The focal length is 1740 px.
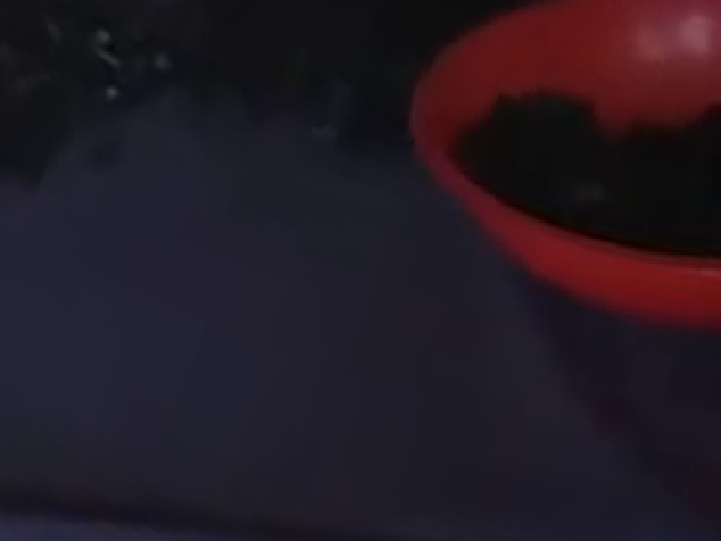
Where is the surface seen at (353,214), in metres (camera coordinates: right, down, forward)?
(-0.003, -0.028, 0.862)

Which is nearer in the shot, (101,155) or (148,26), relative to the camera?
(101,155)

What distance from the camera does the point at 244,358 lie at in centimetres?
93.6

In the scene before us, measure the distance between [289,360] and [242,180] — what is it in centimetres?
11.0

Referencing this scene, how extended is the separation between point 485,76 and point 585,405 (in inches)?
6.65

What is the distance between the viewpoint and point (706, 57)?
826mm

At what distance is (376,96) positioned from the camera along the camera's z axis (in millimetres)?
1031

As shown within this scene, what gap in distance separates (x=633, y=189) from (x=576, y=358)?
101 millimetres

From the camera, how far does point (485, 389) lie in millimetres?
894

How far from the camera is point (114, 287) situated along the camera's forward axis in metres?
0.927

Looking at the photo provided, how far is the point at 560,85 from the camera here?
0.848 meters

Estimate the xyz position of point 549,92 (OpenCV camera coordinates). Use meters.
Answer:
(0.092, -0.087, 0.850)

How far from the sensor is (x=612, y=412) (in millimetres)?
851

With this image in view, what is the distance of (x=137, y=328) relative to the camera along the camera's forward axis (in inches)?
36.95

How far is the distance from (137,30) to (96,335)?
0.172m

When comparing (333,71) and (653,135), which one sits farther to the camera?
(333,71)

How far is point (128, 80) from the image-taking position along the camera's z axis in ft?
3.078

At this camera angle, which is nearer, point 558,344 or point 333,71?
point 558,344

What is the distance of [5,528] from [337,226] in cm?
26.9

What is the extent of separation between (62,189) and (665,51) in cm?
31.2

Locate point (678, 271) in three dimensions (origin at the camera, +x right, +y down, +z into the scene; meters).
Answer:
(0.124, 0.000, 0.684)
